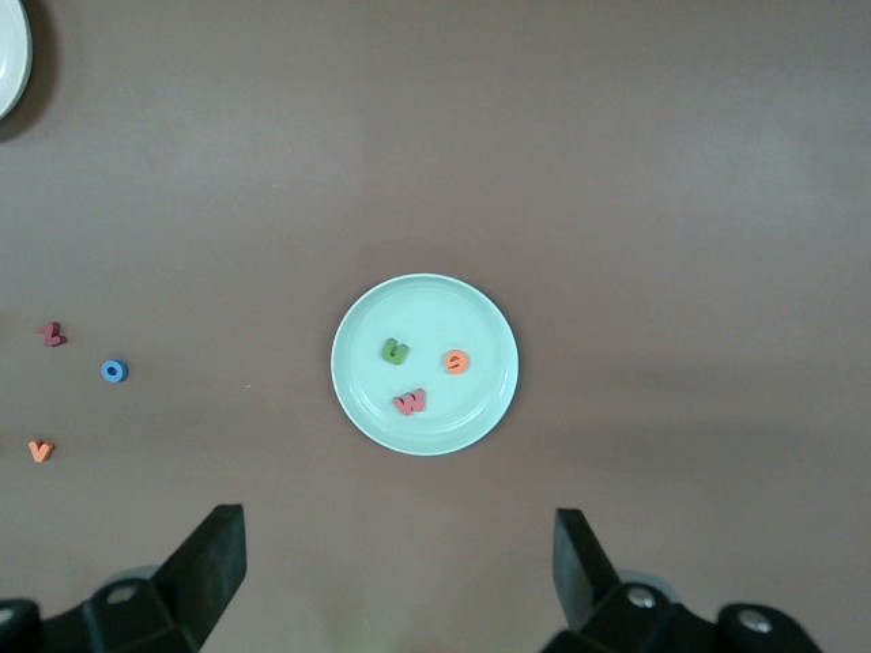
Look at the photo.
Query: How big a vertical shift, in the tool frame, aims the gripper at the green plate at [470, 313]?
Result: up by 3 centimetres
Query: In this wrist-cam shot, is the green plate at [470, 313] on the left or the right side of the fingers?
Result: right
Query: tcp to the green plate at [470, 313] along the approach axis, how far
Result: approx. 40 centimetres
